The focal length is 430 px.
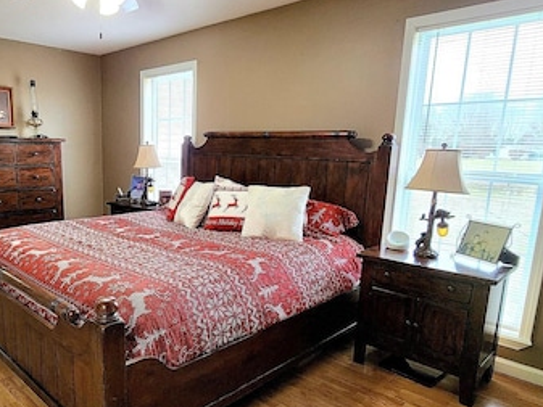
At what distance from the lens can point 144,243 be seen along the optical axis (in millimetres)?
2519

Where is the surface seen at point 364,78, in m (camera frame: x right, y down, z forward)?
(0.61, -0.87, 3.28)

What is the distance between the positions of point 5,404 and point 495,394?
2655 mm

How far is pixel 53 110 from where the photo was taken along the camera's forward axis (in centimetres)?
480

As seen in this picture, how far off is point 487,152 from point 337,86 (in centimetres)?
110

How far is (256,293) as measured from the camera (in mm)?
2165

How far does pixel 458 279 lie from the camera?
2.46m

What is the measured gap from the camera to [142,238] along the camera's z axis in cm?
263

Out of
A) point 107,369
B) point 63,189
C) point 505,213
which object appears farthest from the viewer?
point 63,189

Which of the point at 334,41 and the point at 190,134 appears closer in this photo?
the point at 334,41

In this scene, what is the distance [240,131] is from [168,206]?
963 mm

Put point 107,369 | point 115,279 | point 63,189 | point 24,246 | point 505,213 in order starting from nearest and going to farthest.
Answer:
point 107,369, point 115,279, point 24,246, point 505,213, point 63,189

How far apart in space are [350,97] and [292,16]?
84cm

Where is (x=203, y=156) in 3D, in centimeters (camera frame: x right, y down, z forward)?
(-67, -43, 408)

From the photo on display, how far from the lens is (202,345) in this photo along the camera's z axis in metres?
1.83

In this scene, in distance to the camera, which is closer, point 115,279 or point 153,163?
point 115,279

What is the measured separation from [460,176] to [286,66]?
5.63 ft

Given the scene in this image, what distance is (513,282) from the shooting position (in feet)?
9.52

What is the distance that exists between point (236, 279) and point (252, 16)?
2604 millimetres

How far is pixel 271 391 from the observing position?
7.88ft

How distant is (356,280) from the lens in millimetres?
2963

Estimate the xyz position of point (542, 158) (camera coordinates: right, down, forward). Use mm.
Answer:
(1451, -237, 2769)

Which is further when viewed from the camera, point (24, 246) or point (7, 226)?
point (7, 226)
